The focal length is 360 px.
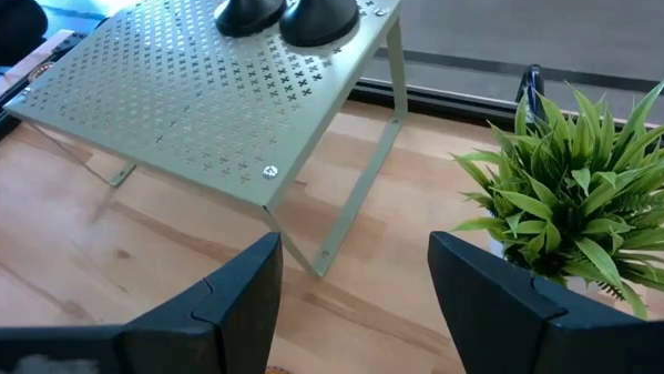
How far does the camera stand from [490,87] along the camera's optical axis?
1536 millimetres

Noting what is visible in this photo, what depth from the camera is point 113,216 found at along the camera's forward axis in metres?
0.416

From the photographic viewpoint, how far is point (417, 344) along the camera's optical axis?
276 millimetres

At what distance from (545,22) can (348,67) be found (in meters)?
1.873

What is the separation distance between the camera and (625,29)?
1572 millimetres

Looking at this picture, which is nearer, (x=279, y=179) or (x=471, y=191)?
(x=279, y=179)

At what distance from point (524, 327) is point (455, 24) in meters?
2.034

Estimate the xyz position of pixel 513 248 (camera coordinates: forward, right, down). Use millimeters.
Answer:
(207, 104, 35)

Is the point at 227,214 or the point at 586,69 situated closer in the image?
the point at 227,214

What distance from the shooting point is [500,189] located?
0.665ft

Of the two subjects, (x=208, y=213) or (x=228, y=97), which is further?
(x=208, y=213)

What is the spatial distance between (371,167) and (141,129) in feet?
0.710

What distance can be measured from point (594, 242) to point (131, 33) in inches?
16.97

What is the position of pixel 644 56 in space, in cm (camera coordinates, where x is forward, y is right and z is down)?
(146.8, 126.2, -52.8)

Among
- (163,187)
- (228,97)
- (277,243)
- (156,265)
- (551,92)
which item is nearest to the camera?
(277,243)

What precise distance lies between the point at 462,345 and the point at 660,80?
1837 millimetres

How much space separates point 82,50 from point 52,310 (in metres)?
0.270

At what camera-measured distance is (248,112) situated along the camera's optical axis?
257mm

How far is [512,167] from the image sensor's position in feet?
0.680

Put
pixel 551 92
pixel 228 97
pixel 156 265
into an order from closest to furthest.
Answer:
pixel 228 97 < pixel 156 265 < pixel 551 92

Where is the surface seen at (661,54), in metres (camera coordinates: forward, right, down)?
(1.455, 1.314, -0.526)

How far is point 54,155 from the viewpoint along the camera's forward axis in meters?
0.506

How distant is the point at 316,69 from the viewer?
10.58 inches
